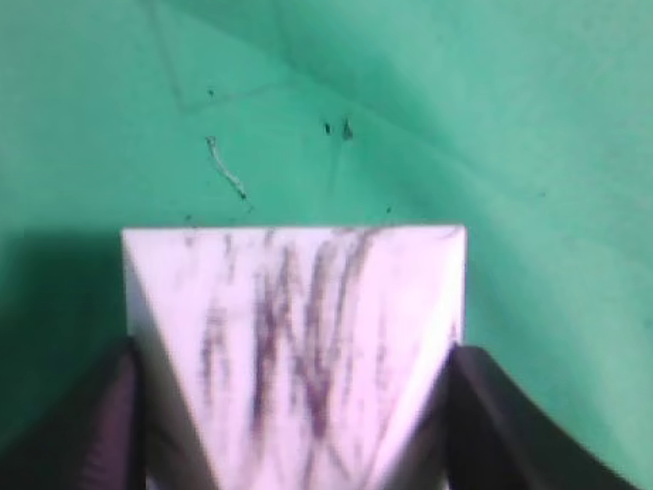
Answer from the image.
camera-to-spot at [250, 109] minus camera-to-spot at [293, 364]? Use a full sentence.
The spot at [250, 109] sits deeper in the scene than the spot at [293, 364], by 0.071 m.
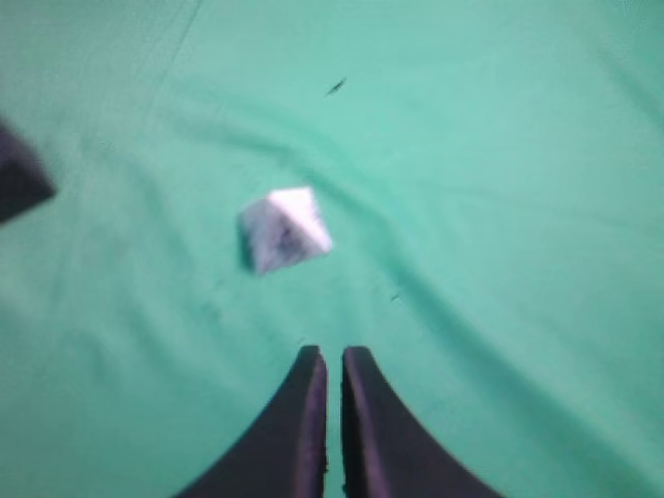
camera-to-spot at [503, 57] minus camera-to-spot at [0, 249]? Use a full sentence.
The spot at [503, 57] sits deeper in the scene than the spot at [0, 249], by 0.063 m.
